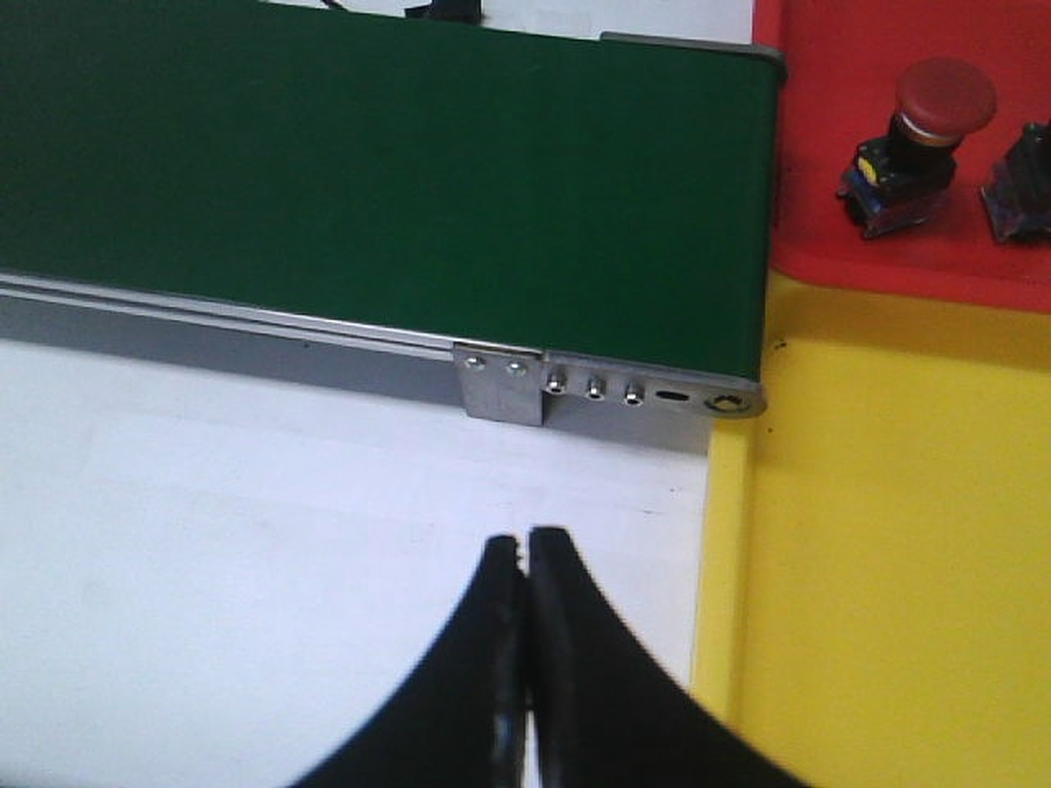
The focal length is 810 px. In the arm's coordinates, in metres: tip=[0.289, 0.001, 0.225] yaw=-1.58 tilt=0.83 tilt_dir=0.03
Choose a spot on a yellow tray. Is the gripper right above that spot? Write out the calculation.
Yellow tray: at (895, 544)
Going straight down, the gripper lands at: (562, 715)
Offset right in the picture ≈ 0.132 m
Offset up in the picture ≈ 0.061 m
Picture right, in the arm's axes = (cos(yaw), sin(yaw)) = (cos(-1.58), sin(-1.58)) = (-0.009, -1.000)
Picture up, in the arm's axes = (-sin(yaw), cos(yaw)) = (1.000, -0.009)
Move = offset right × picture right + offset up × picture up = 0.132 × (-0.009, -1.000) + 0.061 × (1.000, -0.009) = (0.060, -0.133) m
Goal = tip + move = (0.289, 0.001) + (0.060, -0.133) = (0.349, -0.132) m
Distance to move = √(0.060² + (-0.133)²) = 0.146 m
Lined up (within 0.02 m)? 0.146 ≥ 0.02, so no
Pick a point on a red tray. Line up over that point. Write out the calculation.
Red tray: at (854, 247)
Going straight down, the gripper lands at: (562, 715)
Offset right in the picture ≈ 0.141 m
Offset up in the picture ≈ 0.198 m
Picture right, in the arm's axes = (cos(yaw), sin(yaw)) = (cos(-1.58), sin(-1.58)) = (-0.009, -1.000)
Picture up, in the arm's axes = (-sin(yaw), cos(yaw)) = (1.000, -0.009)
Move = offset right × picture right + offset up × picture up = 0.141 × (-0.009, -1.000) + 0.198 × (1.000, -0.009) = (0.197, -0.143) m
Goal = tip + move = (0.289, 0.001) + (0.197, -0.143) = (0.486, -0.142) m
Distance to move = √(0.197² + (-0.143)²) = 0.243 m
Lined up to begin with (within 0.02 m)? 0.243 ≥ 0.02, so no
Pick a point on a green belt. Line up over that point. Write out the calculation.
Green belt: at (380, 183)
Going straight down, the gripper lands at: (562, 715)
Offset right in the picture ≈ -0.065 m
Offset up in the picture ≈ 0.188 m
Picture right, in the arm's axes = (cos(yaw), sin(yaw)) = (cos(-1.58), sin(-1.58)) = (-0.009, -1.000)
Picture up, in the arm's axes = (-sin(yaw), cos(yaw)) = (1.000, -0.009)
Move = offset right × picture right + offset up × picture up = -0.065 × (-0.009, -1.000) + 0.188 × (1.000, -0.009) = (0.189, 0.063) m
Goal = tip + move = (0.289, 0.001) + (0.189, 0.063) = (0.478, 0.064) m
Distance to move = √(0.189² + 0.063²) = 0.199 m
Lined up to begin with (within 0.02 m)? 0.199 ≥ 0.02, so no
